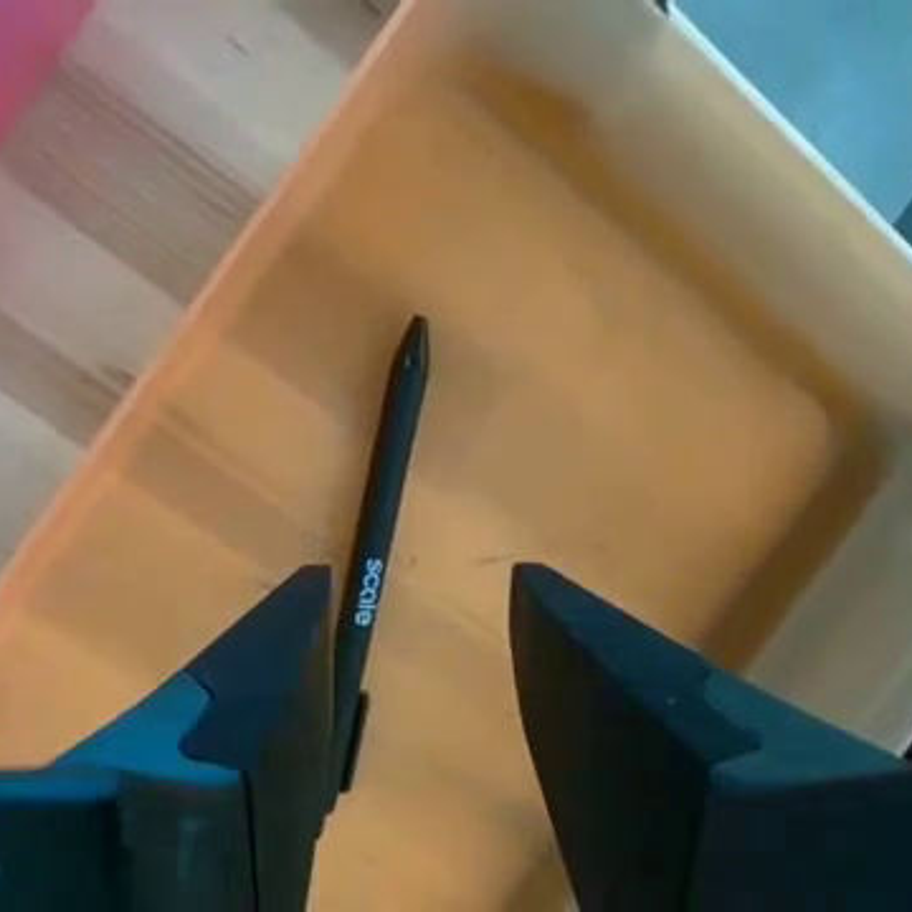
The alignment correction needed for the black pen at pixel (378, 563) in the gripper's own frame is 0.4 cm to the left and 5.1 cm down.
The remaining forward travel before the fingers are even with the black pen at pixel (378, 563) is 10.6 cm.
